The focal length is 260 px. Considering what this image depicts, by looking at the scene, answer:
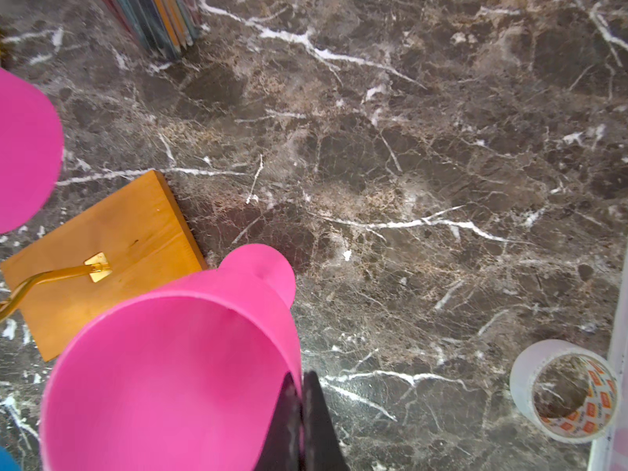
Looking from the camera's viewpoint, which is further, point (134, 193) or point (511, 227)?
point (511, 227)

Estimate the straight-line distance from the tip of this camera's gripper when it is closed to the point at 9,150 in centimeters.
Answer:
15.4

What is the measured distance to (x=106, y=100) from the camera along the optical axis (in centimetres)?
30.2

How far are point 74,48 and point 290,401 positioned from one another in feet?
1.456

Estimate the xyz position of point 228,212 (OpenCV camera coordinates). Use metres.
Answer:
(-0.101, -0.025, 0.303)

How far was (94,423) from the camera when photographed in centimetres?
8.6

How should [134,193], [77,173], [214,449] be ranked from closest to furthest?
[214,449], [134,193], [77,173]

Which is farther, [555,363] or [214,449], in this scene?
[555,363]

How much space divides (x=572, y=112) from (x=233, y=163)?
375mm

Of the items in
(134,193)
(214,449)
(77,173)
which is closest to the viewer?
(214,449)

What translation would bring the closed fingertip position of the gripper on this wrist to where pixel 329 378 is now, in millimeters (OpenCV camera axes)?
(23, 103, 209)

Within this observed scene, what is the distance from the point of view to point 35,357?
303 mm

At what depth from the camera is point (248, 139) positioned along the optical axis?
0.302 m

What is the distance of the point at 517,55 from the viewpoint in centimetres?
30.3

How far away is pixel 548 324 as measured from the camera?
0.996ft

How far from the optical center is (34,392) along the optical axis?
0.303 metres

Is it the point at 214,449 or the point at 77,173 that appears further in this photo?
the point at 77,173

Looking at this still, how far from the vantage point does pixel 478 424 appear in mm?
304

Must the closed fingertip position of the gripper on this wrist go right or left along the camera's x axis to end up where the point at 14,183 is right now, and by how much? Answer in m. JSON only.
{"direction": "left", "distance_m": 0.132}

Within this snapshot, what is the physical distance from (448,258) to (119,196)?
373mm

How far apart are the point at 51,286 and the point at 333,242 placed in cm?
32.5

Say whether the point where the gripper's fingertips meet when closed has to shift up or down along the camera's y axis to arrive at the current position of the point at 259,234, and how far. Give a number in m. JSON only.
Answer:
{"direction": "up", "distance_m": 0.052}

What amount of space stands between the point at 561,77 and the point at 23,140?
1.504ft

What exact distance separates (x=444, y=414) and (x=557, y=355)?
0.414 feet

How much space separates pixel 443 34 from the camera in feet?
0.993

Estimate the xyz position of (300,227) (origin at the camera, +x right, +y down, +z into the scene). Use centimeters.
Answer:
(-1.6, -0.8, 30.3)

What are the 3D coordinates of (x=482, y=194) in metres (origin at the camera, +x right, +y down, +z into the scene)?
(0.185, -0.042, 0.303)
